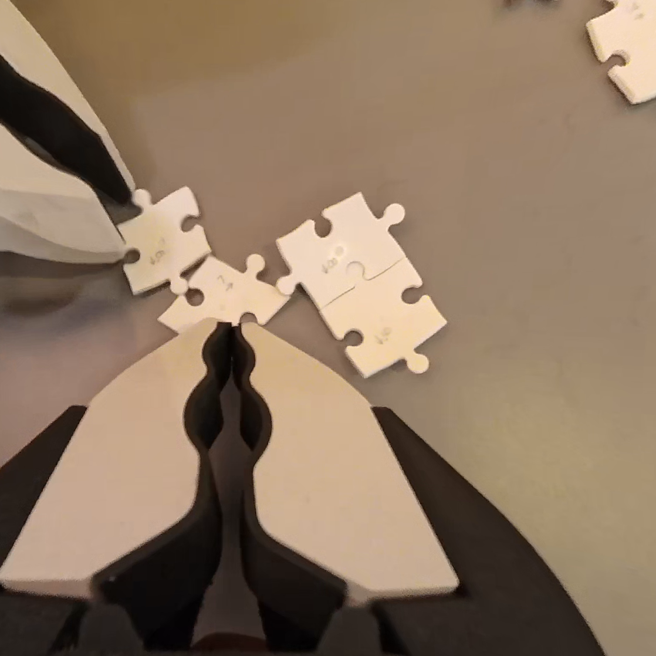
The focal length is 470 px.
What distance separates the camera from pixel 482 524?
0.249 ft

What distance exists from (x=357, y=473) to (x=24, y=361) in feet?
0.392

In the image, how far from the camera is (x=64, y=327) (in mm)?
141

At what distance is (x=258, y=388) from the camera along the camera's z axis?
98 millimetres

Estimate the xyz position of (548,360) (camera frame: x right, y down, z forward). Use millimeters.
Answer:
(60, 11, 151)

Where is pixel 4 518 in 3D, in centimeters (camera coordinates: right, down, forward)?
(-4.8, 2.9, 6.1)

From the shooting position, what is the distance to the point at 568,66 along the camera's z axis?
0.550 feet

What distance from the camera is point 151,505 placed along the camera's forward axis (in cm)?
6.7

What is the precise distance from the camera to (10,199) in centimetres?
9.6

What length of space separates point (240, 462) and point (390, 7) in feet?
0.501

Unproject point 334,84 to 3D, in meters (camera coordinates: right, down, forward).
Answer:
(0.000, -0.077, 0.162)

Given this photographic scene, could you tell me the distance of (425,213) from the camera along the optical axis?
0.513ft

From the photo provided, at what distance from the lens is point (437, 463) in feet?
0.282

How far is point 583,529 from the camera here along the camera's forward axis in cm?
14.2
